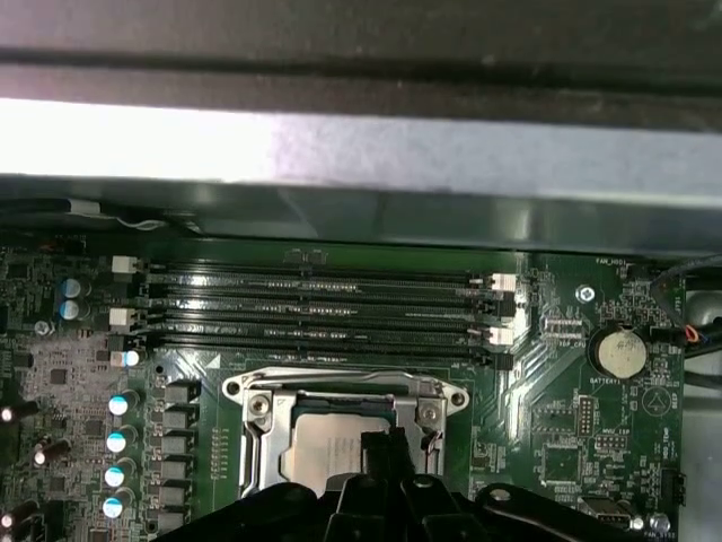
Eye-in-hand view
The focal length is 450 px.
Measured from the camera, the socket seen at 340,434 is 7.0 inches away.
Seen from the camera, the spot at 362,484 lies at a depth of 4.3 inches.
The distance separating the socket seen at 340,434 and the round silver coin battery seen at 619,353 is roughly 4.7 inches.
Measured from the camera, the closer of the spot at 116,516 and the spot at 320,178 is the spot at 320,178.
The distance between the lens and the round silver coin battery seen at 619,353 is 7.2 inches.
In the real scene, the spot at 437,461 and the spot at 320,178 are separated by 6.6 inches, point to point.
From the lens, the spot at 344,278 is about 7.3 inches away.
The distance from the camera to the spot at 50,353 is 7.4 inches.
